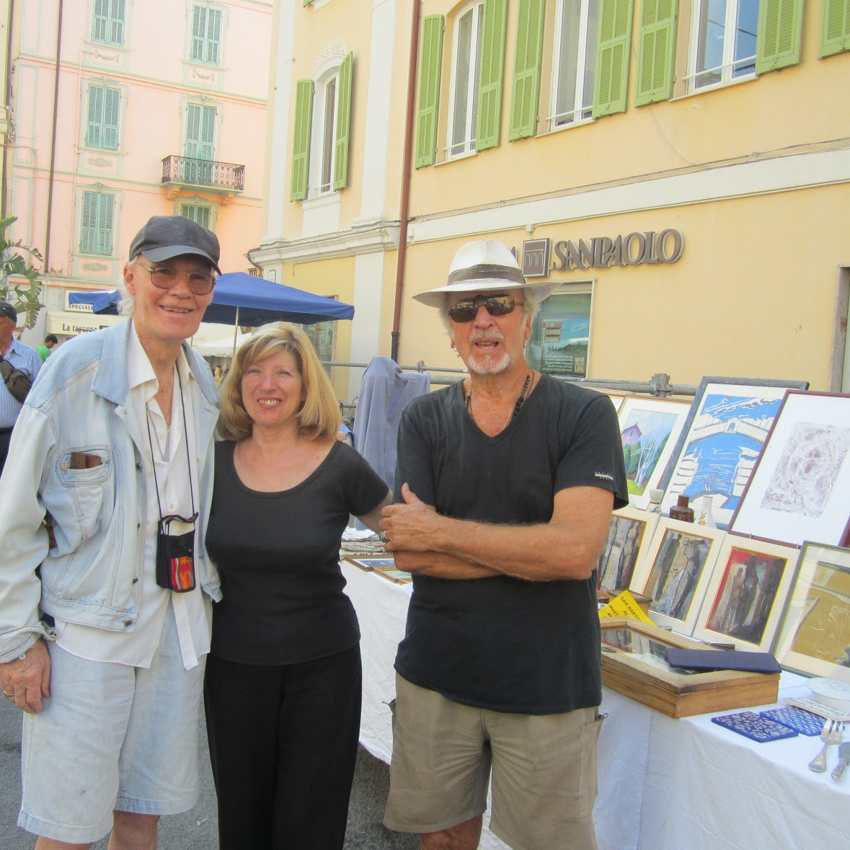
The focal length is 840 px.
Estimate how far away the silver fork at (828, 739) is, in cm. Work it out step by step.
Edge pixels: (837, 721), (817, 772)
True size ≈ 13.1 cm
Apparent size = sqrt((837 - 817)^2 + (772 - 721)^2) = 55 px
Depth = focal length * true size / apparent size = 840 * 13.1 / 55 = 200.1 cm
